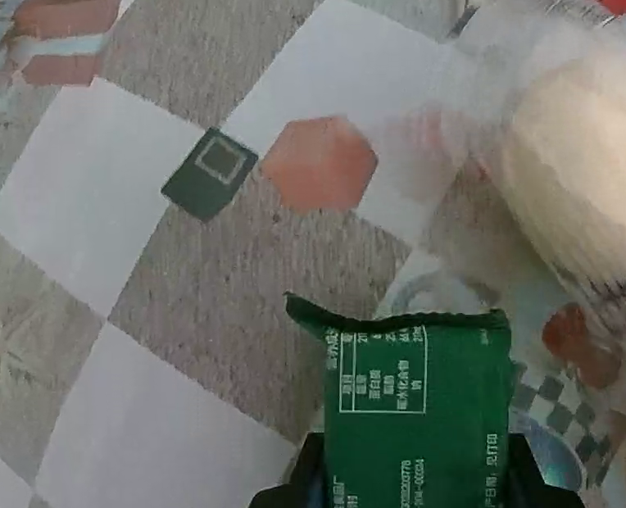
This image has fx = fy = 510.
| far object the worktop seen at x=102, y=281 vs the green packet seen at x=418, y=461 | The worktop |
| camera depth of the surface at x=183, y=288 | 0.135 m |
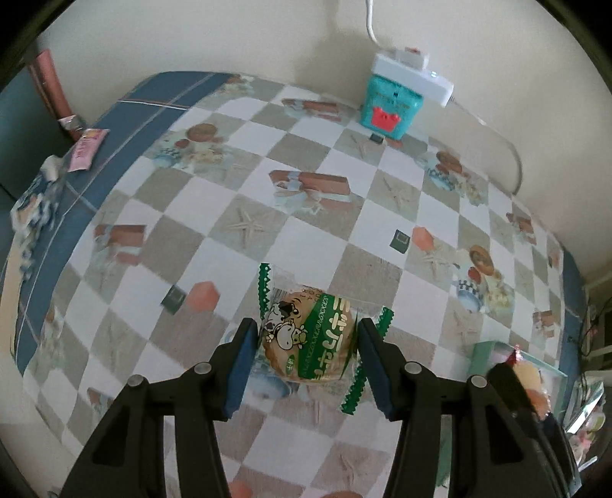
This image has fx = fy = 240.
| far object the cracker seen at x=310, y=337 vs the tablecloth seen at x=244, y=161 | The tablecloth |
| camera depth of the surface at x=332, y=272 | 0.224 m |
